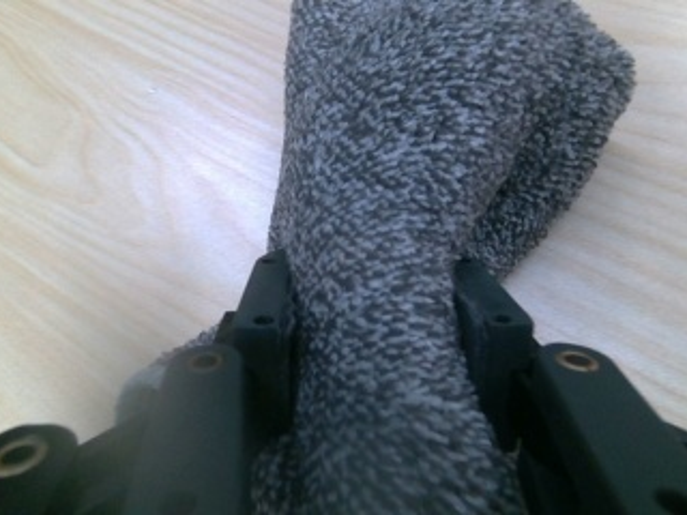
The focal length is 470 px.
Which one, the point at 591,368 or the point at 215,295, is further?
the point at 215,295

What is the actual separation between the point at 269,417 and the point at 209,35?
0.158 m

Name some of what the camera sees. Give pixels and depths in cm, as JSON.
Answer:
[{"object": "cloth", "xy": [404, 194], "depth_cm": 8.2}]

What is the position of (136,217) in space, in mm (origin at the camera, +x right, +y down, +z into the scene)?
(-71, -14, 156)

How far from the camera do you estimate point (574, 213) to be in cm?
13.4

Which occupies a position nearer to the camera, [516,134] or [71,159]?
[516,134]

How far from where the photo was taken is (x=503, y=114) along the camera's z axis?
0.276 ft

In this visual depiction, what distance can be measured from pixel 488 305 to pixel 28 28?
9.04 inches

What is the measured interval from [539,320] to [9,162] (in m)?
0.196

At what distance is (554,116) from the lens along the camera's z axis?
9.5cm

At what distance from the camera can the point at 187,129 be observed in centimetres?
16.5

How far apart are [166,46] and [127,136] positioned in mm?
42

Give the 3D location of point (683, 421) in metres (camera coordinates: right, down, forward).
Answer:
(0.080, 0.039, 0.114)

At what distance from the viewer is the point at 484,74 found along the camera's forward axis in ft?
0.276

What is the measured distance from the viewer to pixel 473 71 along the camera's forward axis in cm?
8.4

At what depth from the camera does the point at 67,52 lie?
0.189m

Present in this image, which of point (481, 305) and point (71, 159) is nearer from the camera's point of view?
point (481, 305)

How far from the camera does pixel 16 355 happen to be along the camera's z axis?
14.7cm
